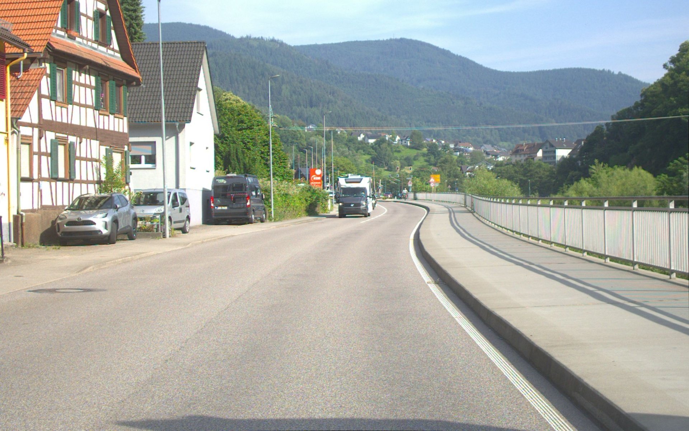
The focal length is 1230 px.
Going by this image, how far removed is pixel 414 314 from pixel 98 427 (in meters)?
8.51

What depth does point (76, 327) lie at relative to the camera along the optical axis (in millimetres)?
14493

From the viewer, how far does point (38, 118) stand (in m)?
37.3

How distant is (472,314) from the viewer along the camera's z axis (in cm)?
1630

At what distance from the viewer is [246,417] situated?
27.9 feet

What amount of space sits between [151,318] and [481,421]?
7859 mm

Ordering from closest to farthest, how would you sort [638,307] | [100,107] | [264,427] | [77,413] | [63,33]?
[264,427]
[77,413]
[638,307]
[63,33]
[100,107]

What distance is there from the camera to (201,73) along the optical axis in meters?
60.4

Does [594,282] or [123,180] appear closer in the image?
[594,282]

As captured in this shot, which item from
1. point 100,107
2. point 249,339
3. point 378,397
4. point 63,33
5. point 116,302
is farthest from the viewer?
point 100,107

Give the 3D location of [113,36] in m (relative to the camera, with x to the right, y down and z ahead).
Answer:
(-8.31, -6.30, 44.58)

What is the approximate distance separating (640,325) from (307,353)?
3.41 metres

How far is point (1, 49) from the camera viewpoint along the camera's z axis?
1282 inches

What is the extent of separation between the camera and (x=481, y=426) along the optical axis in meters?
8.34

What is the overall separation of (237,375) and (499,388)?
2314 millimetres

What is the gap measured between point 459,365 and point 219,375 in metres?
2.26

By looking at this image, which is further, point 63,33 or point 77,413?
point 63,33

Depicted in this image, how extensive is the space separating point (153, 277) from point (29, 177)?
48.2ft

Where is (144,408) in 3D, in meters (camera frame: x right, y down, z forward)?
(-1.44, 1.43, 8.95)

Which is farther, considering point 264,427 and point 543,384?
point 543,384

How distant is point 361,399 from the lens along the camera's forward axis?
9.37m

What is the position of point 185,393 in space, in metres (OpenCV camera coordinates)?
(-1.23, 1.42, 9.67)

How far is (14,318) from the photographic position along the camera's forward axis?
15.6 m
